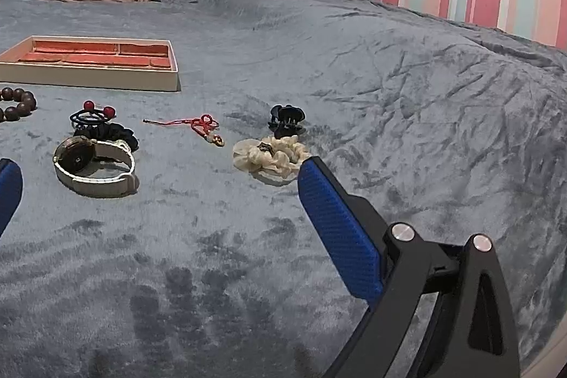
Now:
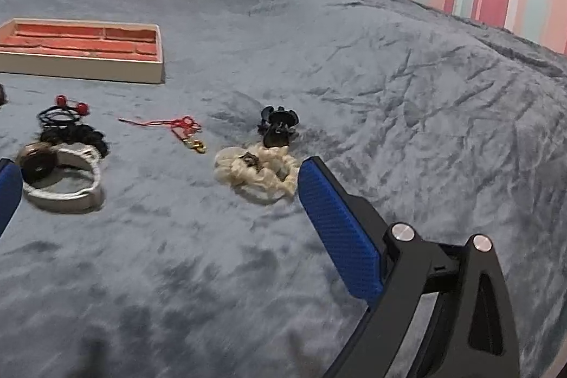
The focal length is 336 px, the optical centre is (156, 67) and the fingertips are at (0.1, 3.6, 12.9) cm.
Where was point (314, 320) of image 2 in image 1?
[332, 275]
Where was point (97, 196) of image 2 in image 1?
[134, 180]
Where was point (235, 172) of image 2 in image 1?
[252, 158]
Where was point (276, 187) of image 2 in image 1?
[289, 169]
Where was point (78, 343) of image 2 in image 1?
[130, 301]
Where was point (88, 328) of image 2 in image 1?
[137, 289]
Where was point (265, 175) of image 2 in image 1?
[280, 158]
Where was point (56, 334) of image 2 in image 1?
[108, 296]
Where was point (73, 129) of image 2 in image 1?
[104, 128]
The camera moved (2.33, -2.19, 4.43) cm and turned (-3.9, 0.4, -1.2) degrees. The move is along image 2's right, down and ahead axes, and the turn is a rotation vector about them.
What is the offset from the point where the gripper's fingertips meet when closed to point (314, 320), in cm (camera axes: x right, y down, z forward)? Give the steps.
Same point in image 1: (332, 275)
Lens distortion: too large to triangulate
Estimated depth ≈ 14.7 cm
Right of the camera ≈ 9.9 cm
Down from the camera ≈ 15.8 cm
Offset = (right, down, depth) - fingertips = (9.9, 15.8, 14.7) - (0.1, 3.6, 12.9) = (9.8, 12.2, 1.8) cm
Between the fingers? no
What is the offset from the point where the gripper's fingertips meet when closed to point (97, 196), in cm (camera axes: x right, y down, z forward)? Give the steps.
Same point in image 1: (134, 180)
Lens distortion: too large to triangulate
Estimated depth ≈ 25.9 cm
Right of the camera ≈ -4.9 cm
Down from the camera ≈ 10.6 cm
Offset = (right, down, depth) - fingertips = (-4.9, 10.6, 25.9) - (0.1, 3.6, 12.9) = (-5.0, 7.0, 13.0) cm
Between the fingers? no
